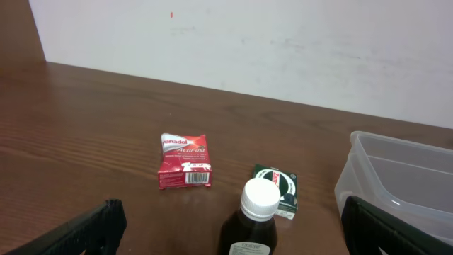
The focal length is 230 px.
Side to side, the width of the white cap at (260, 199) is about 1 inch.
